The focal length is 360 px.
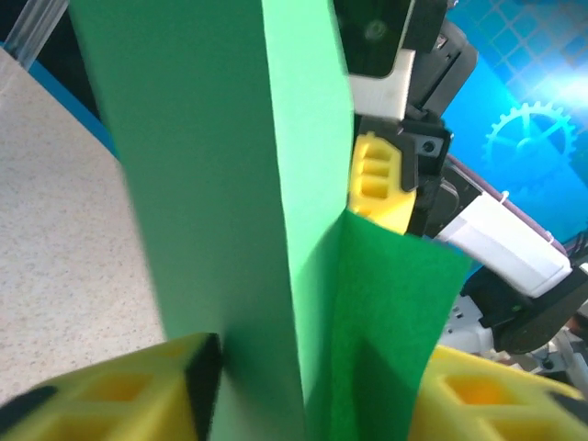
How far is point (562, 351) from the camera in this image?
1.535 ft

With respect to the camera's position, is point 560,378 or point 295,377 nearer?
point 295,377

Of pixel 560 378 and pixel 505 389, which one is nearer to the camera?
pixel 505 389

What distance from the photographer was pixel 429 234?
0.309m

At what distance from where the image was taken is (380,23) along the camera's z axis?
15.0 centimetres

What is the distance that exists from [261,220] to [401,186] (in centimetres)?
8.6

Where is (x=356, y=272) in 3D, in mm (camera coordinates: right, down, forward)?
(13, 11, 76)

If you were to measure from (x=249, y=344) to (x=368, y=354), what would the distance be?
0.028m

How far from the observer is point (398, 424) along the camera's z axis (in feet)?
0.223

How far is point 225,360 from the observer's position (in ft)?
0.309

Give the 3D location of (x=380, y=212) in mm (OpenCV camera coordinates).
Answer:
(31, -3, 127)

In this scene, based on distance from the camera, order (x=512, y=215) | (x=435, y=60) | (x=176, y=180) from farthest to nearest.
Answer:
1. (x=512, y=215)
2. (x=435, y=60)
3. (x=176, y=180)

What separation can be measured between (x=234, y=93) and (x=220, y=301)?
49 mm

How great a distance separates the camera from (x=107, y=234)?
21.23 inches

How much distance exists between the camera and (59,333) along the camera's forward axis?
38.9 centimetres

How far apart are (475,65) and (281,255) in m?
0.242

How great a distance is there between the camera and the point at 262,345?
8.0 centimetres

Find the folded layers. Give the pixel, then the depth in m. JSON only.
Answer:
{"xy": [211, 184], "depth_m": 0.076}
